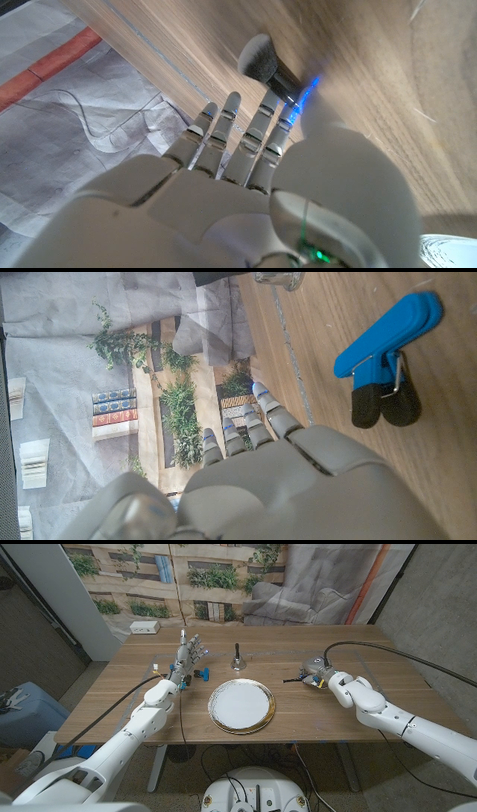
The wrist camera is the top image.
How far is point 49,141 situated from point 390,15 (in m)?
0.650

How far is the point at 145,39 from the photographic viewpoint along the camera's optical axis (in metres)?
0.276

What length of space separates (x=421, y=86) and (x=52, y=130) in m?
0.665

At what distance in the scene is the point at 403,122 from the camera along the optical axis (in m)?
0.112

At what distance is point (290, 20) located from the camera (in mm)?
106

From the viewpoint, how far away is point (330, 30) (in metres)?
0.096

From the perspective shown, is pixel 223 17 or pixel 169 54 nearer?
pixel 223 17

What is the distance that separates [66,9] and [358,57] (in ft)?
2.247

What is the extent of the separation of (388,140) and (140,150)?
1.824 feet

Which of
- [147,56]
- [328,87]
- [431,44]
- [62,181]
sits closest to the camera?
[431,44]

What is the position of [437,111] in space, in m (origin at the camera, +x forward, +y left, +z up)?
(0.095, -0.113, 0.015)

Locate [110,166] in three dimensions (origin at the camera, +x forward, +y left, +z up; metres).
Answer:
(0.463, 0.366, -0.069)

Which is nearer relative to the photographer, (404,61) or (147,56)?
(404,61)

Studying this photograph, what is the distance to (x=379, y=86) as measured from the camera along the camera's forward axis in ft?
0.340

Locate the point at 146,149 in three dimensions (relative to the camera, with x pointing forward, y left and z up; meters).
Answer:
(0.502, 0.288, -0.027)

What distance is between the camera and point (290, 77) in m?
0.131

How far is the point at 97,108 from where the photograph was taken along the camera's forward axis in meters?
0.459

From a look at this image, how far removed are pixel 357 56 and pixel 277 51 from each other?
5.4 centimetres

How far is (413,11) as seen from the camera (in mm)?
71

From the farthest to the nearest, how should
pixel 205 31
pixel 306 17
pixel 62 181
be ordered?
1. pixel 62 181
2. pixel 205 31
3. pixel 306 17

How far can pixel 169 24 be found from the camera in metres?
0.196

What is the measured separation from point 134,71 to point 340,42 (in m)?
0.567

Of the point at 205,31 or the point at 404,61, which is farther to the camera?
the point at 205,31
